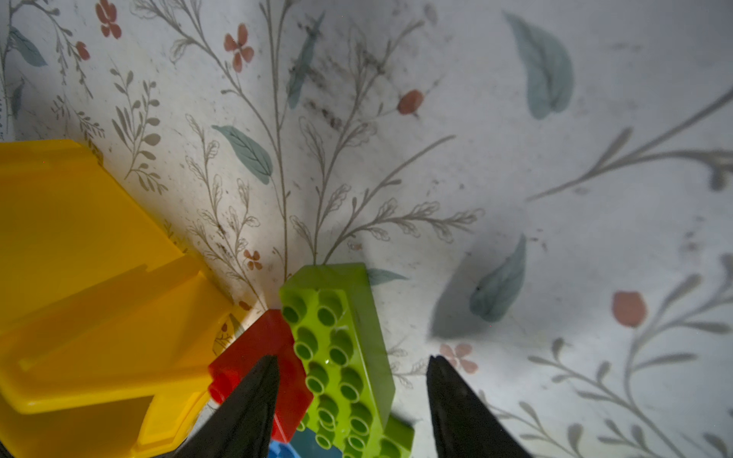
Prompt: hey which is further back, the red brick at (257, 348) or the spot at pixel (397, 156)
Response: the red brick at (257, 348)

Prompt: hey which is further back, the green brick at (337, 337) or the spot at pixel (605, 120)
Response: the green brick at (337, 337)

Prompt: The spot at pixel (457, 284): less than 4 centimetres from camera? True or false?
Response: false

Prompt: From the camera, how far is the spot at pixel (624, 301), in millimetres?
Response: approx. 74 millimetres

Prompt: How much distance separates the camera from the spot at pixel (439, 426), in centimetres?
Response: approx. 8.4 centimetres

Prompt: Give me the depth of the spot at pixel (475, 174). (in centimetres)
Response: approx. 7.9 centimetres

